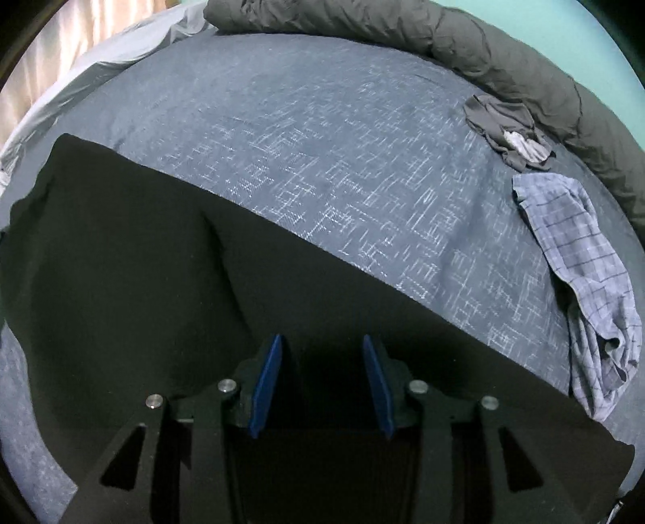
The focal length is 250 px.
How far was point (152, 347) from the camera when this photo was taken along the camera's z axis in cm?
11.5

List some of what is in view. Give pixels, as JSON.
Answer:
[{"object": "rolled duvet", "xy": [403, 40]}]

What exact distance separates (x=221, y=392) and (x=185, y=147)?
215 mm

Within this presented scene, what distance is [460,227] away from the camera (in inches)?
6.18

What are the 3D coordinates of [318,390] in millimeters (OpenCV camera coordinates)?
(-2, 54, 113)

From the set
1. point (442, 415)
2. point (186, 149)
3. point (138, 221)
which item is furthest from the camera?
point (186, 149)

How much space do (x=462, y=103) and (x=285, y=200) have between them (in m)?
0.298

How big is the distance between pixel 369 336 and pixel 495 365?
3.31 inches

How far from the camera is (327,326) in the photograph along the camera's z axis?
4.92 inches

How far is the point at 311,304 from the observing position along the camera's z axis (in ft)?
0.424

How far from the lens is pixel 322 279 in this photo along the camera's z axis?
5.30 inches

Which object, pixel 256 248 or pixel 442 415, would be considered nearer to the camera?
pixel 442 415

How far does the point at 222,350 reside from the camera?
0.391 feet

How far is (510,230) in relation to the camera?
160 millimetres

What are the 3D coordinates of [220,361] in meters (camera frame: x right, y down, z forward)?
(-0.053, 0.043, 0.116)

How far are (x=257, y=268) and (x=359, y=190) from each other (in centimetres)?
8.7

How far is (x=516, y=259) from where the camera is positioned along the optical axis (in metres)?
0.149
